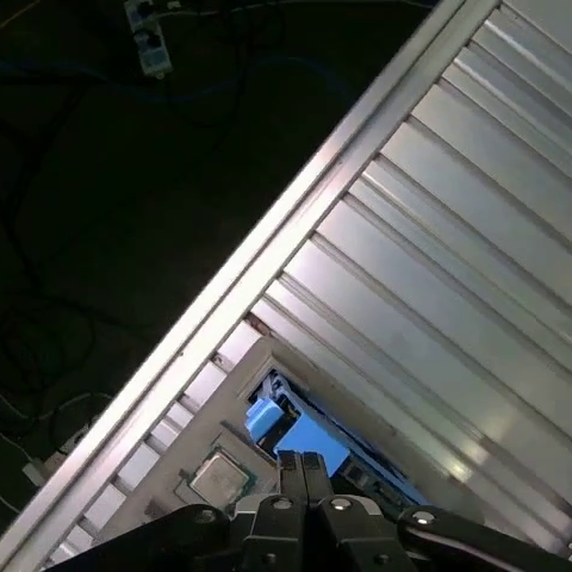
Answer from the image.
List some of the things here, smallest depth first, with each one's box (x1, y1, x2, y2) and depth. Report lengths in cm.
blue plastic device: [245, 372, 430, 505], 20.4 cm
white power strip: [21, 424, 89, 487], 115.7 cm
white power strip: [124, 0, 173, 79], 119.8 cm

